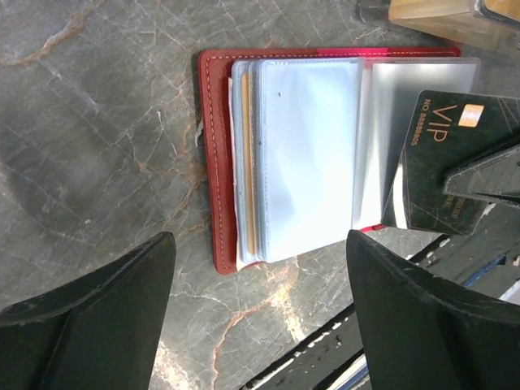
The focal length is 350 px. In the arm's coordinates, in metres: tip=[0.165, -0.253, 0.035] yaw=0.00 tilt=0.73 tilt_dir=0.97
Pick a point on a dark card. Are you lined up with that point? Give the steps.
Dark card: pixel (462, 122)
Where the gripper would land if lowered straight down: (242, 226)
Gap right in the image ≈ 0.111 m
Gap up in the image ≈ 0.044 m
Image right, in the arm's axes = (cos(yaw), sin(yaw)) = (cos(0.00), sin(0.00)) = (1.000, 0.000)
Image up, in the arm's axes = (-sin(yaw), cos(yaw)) = (0.000, 1.000)
Move = gap right * image right + gap up * image up = 0.111 * (1.000, 0.000) + 0.044 * (0.000, 1.000) = (0.111, 0.044) m
Goal = tip + move = (0.165, -0.253) + (0.111, 0.044) = (0.276, -0.209) m
Length of the move = sqrt(0.111^2 + 0.044^2) = 0.119 m
Lined up (within 0.02 m)? 0.119 >= 0.02, so no
